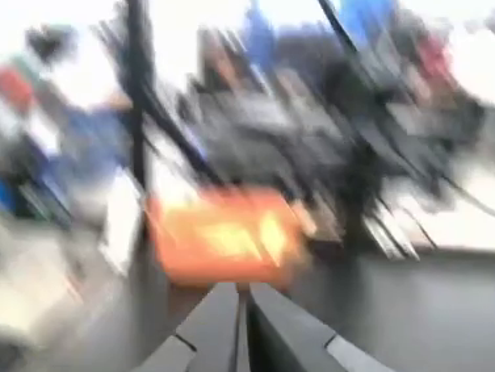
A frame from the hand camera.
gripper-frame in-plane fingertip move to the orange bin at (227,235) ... 2.1 cm to the right and 15.1 cm down.
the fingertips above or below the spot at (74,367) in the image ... Above.
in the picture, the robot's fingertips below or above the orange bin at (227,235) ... Below.
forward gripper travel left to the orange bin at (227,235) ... 41.8 cm.
